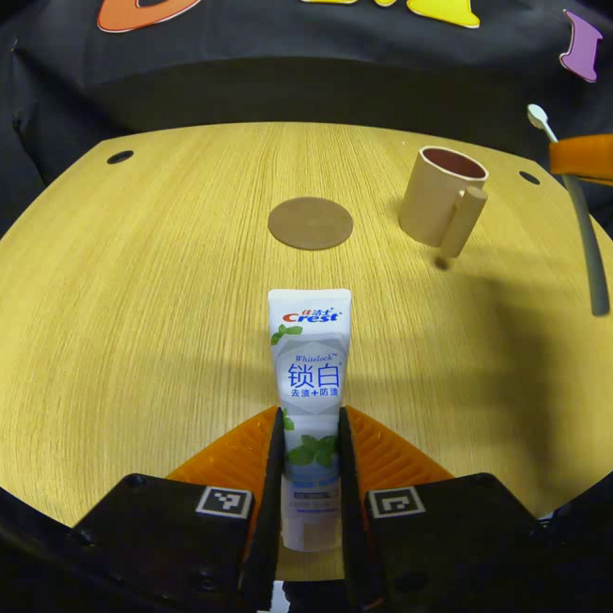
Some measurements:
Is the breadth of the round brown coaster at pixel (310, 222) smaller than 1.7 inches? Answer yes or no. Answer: no
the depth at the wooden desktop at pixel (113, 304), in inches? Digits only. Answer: 9.1
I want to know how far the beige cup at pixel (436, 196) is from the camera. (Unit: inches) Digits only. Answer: 10.4
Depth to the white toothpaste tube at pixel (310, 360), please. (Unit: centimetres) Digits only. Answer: 12.5
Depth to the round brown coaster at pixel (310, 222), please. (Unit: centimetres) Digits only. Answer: 31.4
